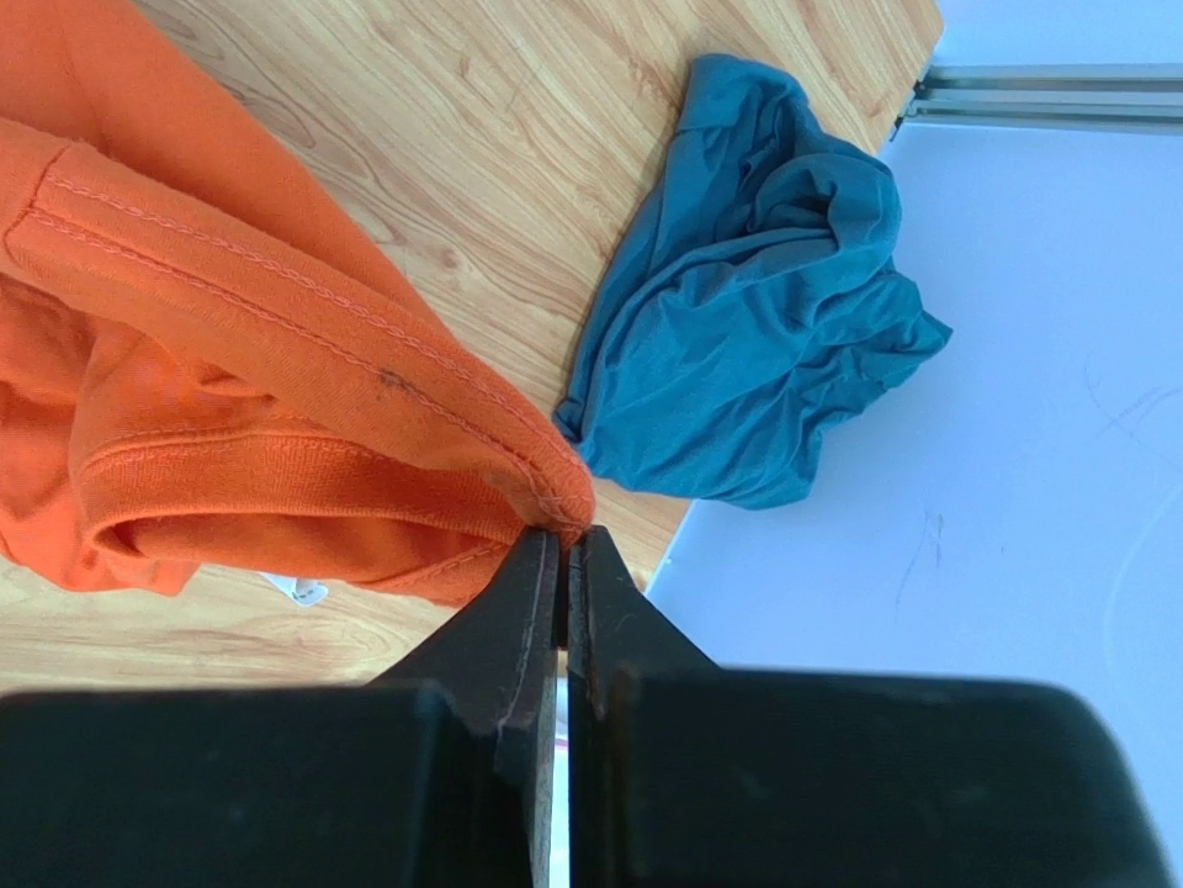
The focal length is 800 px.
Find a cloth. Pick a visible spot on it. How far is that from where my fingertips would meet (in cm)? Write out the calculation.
Where the fingertips would meet: at (556, 533), depth: about 14.9 cm
Cloth: at (758, 324), depth: about 46.9 cm
Forward = object depth - fingertip depth = 46.9 - 14.9 = 32.0 cm
Right of the fingertips: about 11.8 cm
Down from the fingertips: about -8.6 cm
Straight-line distance = sqrt(forward^2 + right^2 + down^2) = sqrt(32.0^2 + 11.8^2 + (-8.6)^2) = 35.2 cm
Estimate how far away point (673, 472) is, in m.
0.49
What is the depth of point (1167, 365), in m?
0.46
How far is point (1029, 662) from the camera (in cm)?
45.7
